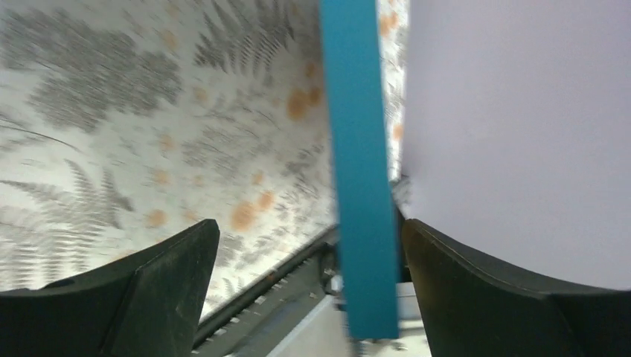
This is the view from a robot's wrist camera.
1. Under 18 centimeters from the camera, the spot at pixel x=202, y=184? (Y/N)
N
2. please estimate depth for the spot at pixel x=155, y=49
(Unit: cm)
roughly 28.7 centimeters
3. I'd like the distance from the camera to the spot at pixel x=459, y=327. (Unit: cm)
roughly 9.2 centimeters
